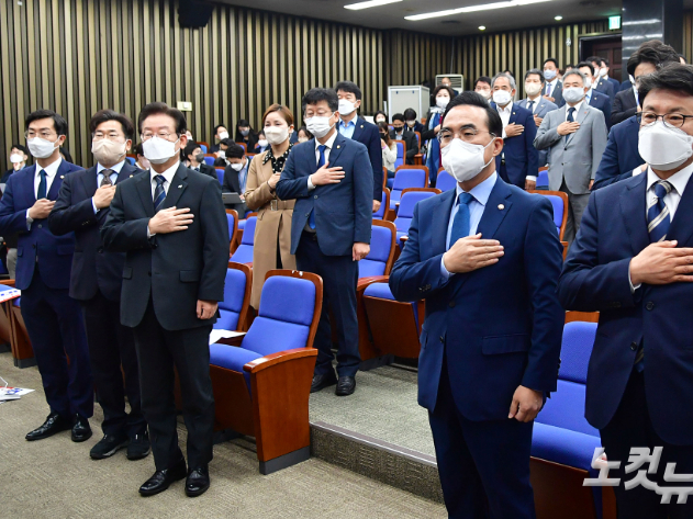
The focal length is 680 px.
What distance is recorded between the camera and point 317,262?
3.45 meters

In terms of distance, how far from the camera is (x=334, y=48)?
12431 millimetres

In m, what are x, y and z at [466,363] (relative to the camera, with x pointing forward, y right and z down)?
(1.64, 0.29, 0.25)

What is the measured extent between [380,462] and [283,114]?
75.0 inches

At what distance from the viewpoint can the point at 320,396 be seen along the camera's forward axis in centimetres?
343

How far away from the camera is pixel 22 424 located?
3.59m

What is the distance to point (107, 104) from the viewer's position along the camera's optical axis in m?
9.74

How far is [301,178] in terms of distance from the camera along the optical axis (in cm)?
339

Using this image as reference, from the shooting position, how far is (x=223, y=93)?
432 inches

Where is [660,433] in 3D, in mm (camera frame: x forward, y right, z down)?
(1344, 624, 347)

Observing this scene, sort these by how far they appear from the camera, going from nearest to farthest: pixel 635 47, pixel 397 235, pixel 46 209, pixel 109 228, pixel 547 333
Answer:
pixel 547 333 < pixel 109 228 < pixel 46 209 < pixel 397 235 < pixel 635 47

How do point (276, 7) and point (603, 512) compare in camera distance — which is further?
point (276, 7)

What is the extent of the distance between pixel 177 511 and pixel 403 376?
1517 millimetres

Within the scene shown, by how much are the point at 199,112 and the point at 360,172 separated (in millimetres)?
7962

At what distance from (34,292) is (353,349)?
1.54 meters

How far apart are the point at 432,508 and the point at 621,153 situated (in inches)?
63.5

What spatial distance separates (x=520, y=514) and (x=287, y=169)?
2305 mm

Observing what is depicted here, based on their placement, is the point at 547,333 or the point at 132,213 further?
the point at 132,213

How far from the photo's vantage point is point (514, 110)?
495 cm

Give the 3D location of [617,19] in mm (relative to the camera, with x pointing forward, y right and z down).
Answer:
(11916, 4772, -4231)

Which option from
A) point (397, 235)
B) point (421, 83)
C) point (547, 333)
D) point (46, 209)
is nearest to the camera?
point (547, 333)

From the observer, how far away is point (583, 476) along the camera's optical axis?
5.96 feet

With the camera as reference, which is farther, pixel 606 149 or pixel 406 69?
pixel 406 69
